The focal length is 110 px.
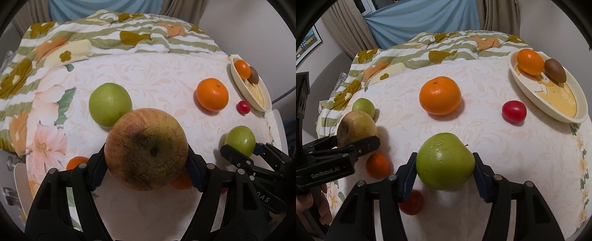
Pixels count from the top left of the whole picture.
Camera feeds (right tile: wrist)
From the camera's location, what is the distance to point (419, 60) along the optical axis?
579 millimetres

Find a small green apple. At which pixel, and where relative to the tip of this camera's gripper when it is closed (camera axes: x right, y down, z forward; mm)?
[444, 159], offset (-1, -12, -46)

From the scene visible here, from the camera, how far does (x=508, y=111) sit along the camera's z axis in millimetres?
128

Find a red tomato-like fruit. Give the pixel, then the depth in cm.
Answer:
(514, 111), 12.2 cm

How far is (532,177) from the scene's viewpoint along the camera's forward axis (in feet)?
0.32

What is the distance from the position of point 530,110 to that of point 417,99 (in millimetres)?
191

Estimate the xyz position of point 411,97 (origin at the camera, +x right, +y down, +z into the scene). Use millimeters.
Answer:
(-61, -54, 201)

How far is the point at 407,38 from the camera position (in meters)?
1.07

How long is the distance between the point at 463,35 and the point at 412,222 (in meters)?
1.08

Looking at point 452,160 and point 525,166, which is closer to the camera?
point 452,160

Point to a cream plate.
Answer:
(555, 115)

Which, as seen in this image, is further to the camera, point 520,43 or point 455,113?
point 520,43

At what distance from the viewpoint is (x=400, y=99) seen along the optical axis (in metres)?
0.21

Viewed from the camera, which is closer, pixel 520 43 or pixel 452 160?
pixel 452 160

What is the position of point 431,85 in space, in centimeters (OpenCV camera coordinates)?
(-1.7, -5.3, 13.9)

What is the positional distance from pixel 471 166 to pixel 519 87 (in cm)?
15.0

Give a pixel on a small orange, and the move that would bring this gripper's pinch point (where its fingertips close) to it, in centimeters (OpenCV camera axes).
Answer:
[377,166], offset (-8.6, 1.4, -0.8)

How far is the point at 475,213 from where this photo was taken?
9.5 centimetres

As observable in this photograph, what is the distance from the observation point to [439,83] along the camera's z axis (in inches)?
5.40

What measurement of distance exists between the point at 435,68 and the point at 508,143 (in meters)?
0.21

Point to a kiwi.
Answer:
(555, 70)

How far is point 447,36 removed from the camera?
77.2 centimetres
